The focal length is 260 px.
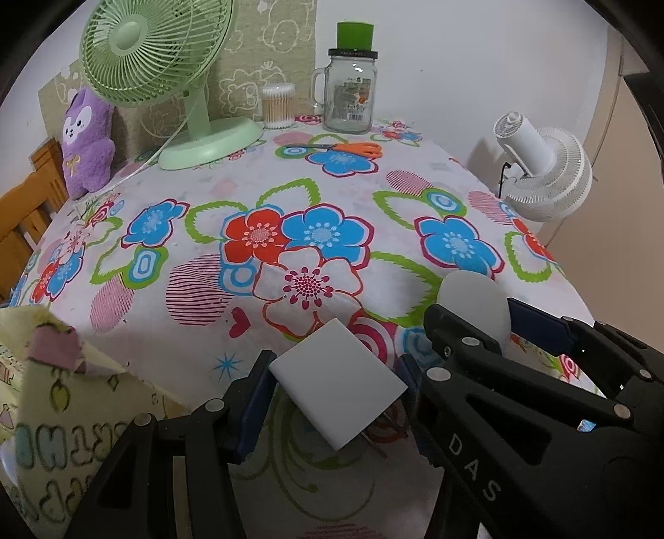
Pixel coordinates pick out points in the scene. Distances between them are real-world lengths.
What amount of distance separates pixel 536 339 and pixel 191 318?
205mm

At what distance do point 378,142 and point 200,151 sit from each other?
0.820 feet

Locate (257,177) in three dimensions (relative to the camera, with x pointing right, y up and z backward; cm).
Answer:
(-7.9, 10.0, -25.7)

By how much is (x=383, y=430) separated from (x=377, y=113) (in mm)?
549

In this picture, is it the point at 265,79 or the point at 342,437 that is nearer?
the point at 342,437

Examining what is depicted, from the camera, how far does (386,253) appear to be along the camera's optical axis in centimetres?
18.4

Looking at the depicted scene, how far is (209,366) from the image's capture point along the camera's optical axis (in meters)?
0.12

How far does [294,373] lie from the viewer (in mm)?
95

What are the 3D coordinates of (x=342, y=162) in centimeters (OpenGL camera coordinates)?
(1.2, 12.5, -28.2)

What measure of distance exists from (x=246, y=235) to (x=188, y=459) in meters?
0.17

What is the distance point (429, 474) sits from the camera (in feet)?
0.29

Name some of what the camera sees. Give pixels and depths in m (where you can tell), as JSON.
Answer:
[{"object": "flat white plug adapter", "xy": [337, 389], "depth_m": 0.090}, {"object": "green desk fan", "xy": [165, 70]}, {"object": "patterned bag", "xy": [48, 399]}, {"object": "cotton swab box", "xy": [279, 105], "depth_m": 0.350}, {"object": "green lid", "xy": [355, 37]}, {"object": "purple plush", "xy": [88, 141]}]

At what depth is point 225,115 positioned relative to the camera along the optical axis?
39.7 centimetres

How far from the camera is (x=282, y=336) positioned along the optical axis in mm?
139

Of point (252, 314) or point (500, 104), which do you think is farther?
point (500, 104)

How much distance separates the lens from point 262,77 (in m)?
0.36

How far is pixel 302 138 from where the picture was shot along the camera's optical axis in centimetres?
33.9

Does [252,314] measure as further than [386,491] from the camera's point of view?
Yes
